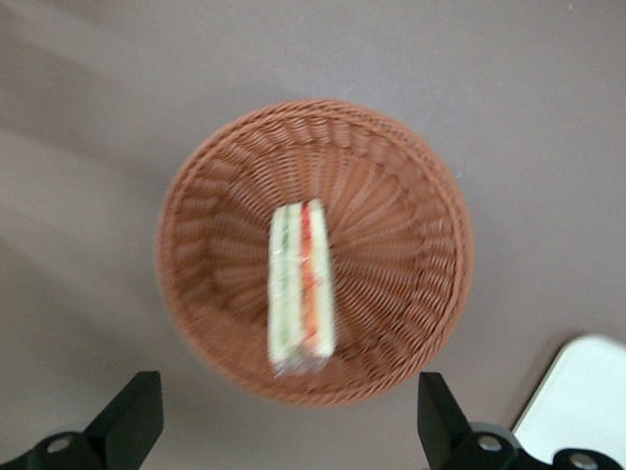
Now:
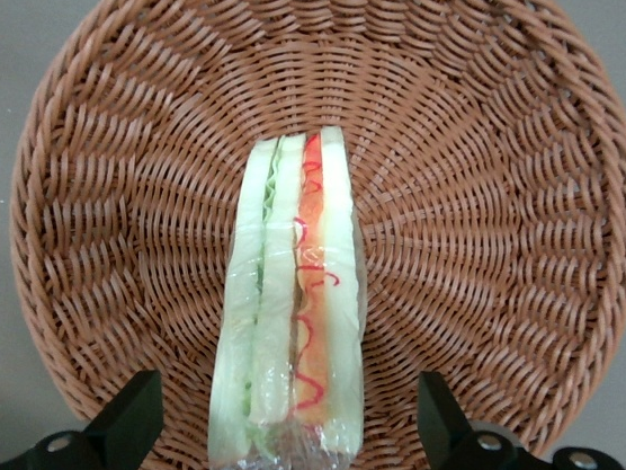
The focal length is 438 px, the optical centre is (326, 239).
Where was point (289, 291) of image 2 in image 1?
[299, 290]
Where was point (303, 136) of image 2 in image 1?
[300, 204]
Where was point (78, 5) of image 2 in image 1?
[170, 135]
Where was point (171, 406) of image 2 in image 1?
[241, 348]
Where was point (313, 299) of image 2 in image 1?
[310, 293]
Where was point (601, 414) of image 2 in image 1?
[479, 338]
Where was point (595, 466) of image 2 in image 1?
on the gripper
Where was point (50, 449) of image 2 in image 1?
on the gripper
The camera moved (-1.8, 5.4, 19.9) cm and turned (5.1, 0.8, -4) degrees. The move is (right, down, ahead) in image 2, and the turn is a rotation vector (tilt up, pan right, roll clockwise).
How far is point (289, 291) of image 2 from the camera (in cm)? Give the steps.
In image 1: (299, 290)
Lens distortion: small
Without the rotation = (299, 290) rotated by (-5.1, -0.8, 4) degrees = (288, 328)
Parallax in y = 328 − 291 = 37 px
Pixels from centre = 328 − 239 = 89 px
Depth = (focal length × move down − pixels from centre × move ahead) / parallax = (438 × 5.4 − 89 × 19.9) / 37 = (2365.2 − 1771.1) / 37 = 594.1 / 37 = 16.1 cm
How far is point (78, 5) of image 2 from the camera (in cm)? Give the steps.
In image 1: (170, 135)
Lens distortion: small
Without the rotation = (170, 135) rotated by (-5.1, -0.8, 4) degrees = (172, 164)
Parallax in y = 164 − 5 = 159 px
Pixels from centre = 164 − 239 = -75 px
Depth = (focal length × move down − pixels from centre × move ahead) / parallax = (438 × 5.4 − (-75) × 19.9) / 159 = (2365.2 − (-1492.5)) / 159 = 3857.7 / 159 = 24.3 cm
